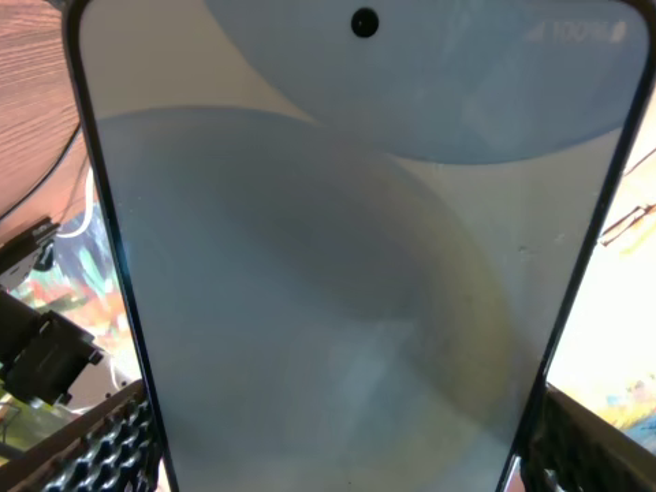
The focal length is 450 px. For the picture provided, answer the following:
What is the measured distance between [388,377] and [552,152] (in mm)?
48

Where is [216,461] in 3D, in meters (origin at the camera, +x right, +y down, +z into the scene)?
(-0.024, 0.045, 0.093)

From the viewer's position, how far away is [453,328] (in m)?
0.08

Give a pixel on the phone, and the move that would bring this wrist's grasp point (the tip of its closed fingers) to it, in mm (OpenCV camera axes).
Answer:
(351, 274), offset (5, -29, -21)

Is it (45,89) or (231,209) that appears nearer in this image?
(231,209)

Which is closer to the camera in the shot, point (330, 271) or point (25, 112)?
point (330, 271)

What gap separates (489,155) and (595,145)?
0.01m

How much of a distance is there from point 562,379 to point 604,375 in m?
0.10

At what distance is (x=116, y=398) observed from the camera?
2.99 inches

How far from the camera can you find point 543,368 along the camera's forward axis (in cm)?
8.1

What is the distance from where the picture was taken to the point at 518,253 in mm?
71

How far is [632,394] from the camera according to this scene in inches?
45.84

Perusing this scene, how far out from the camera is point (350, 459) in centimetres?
9.3

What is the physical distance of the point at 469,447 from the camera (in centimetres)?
9.0

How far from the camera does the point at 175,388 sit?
8.5 centimetres

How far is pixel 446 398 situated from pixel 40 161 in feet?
1.67

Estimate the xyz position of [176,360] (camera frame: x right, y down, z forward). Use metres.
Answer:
(-0.028, 0.021, 0.082)

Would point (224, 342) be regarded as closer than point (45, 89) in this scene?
Yes
